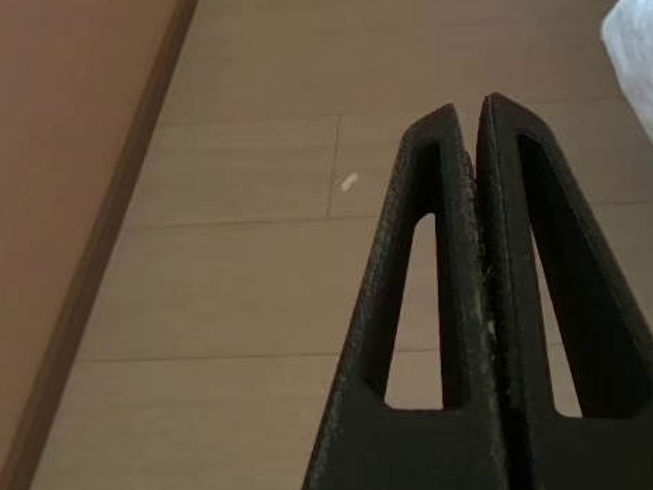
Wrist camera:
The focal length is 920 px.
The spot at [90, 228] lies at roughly 43 inches from the camera.
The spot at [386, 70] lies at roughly 51 inches from the camera.
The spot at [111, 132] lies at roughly 46 inches from the camera.
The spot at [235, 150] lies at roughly 49 inches from the camera.
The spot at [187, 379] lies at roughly 39 inches from the camera.
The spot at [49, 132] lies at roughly 40 inches from the camera.
